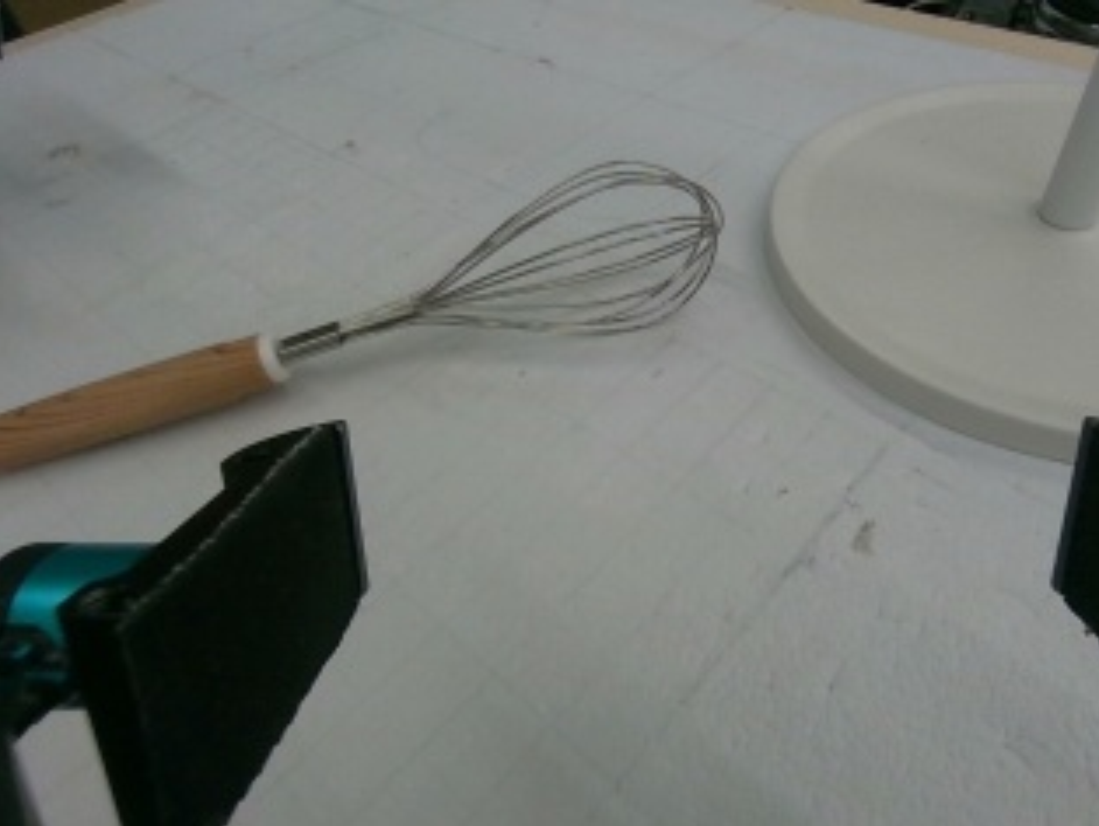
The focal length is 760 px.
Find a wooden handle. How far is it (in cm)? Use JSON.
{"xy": [201, 379], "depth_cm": 23.5}
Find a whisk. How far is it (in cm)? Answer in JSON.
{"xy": [603, 285], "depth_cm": 27.7}
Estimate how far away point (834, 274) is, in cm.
25.5
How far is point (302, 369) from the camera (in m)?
0.26
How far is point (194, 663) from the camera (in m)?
0.06
